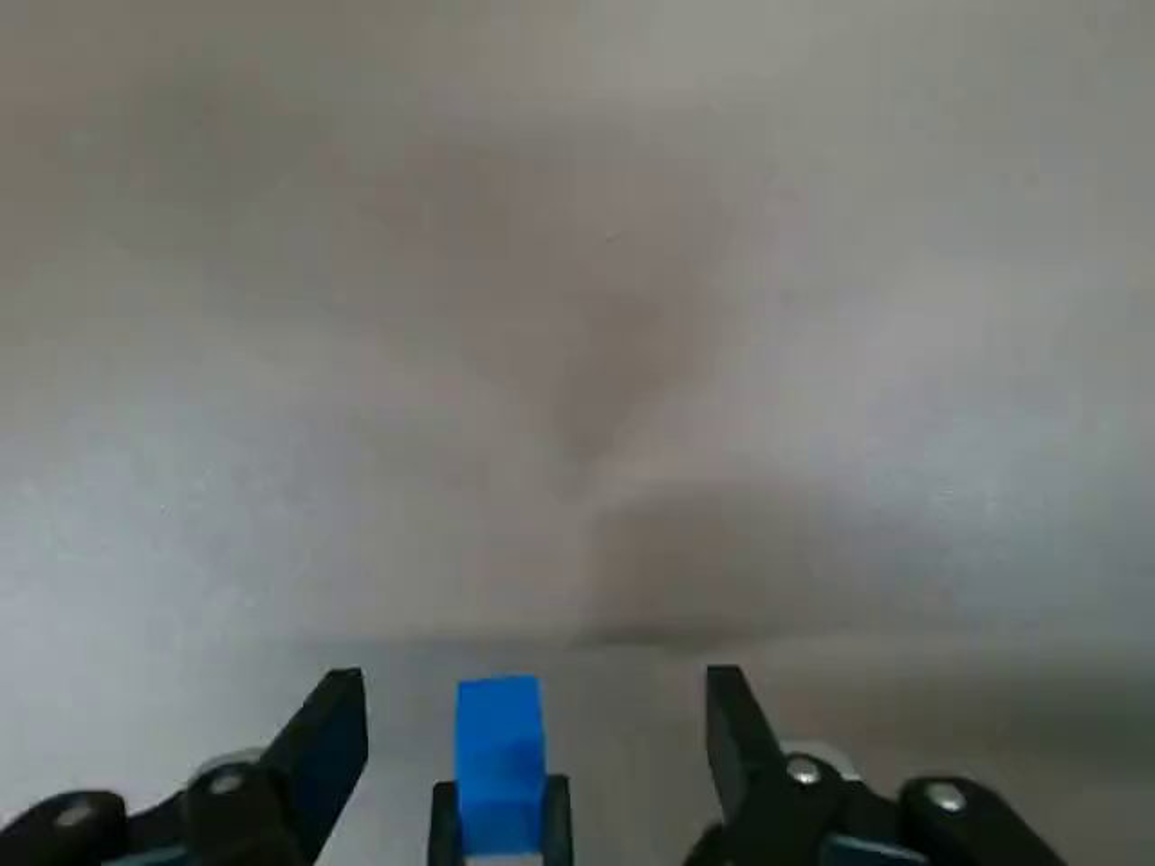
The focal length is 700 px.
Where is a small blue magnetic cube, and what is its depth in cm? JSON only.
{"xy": [498, 749], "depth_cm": 15.4}
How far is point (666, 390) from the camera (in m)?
0.182
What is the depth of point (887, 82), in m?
0.154
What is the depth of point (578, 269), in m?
0.174
